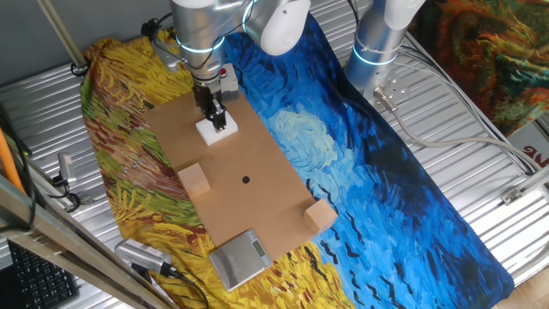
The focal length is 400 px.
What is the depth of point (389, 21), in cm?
95.3
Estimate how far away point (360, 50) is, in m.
1.08
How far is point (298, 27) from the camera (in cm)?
77.1
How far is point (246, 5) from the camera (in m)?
0.76
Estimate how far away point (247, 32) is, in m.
0.79
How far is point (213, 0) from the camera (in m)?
0.73
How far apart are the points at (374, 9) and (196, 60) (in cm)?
45.2
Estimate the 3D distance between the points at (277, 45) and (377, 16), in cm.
33.8
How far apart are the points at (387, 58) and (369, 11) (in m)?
0.15
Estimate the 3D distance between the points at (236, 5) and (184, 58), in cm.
17.8
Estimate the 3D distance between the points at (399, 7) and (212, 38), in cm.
43.5
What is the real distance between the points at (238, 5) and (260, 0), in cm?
4.3
